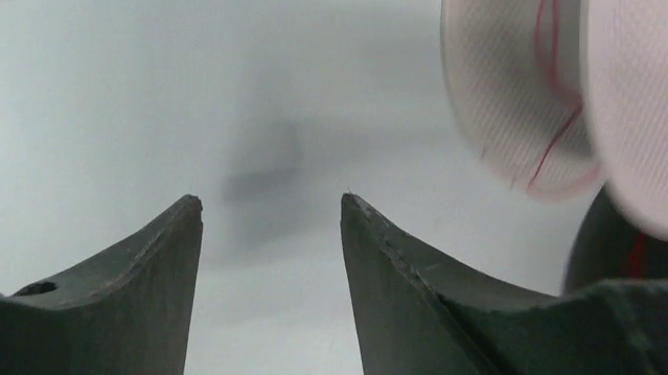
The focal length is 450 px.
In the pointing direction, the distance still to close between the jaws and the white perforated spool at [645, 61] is 0.051 metres.
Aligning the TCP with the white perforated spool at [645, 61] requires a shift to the right.
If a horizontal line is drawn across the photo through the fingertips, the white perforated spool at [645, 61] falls above it.
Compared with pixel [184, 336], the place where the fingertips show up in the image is higher.
